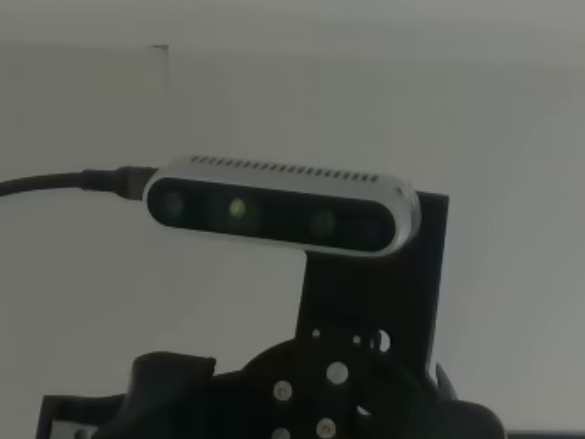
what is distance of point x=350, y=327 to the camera Close to 30.6cm.
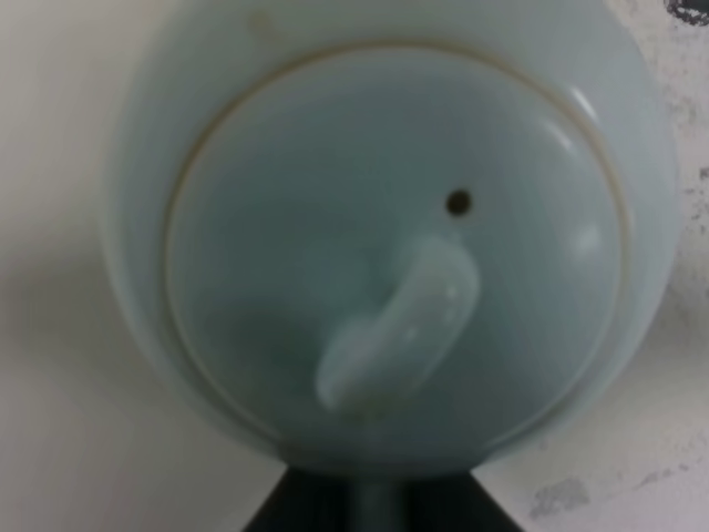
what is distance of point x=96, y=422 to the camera Close to 15.1cm.
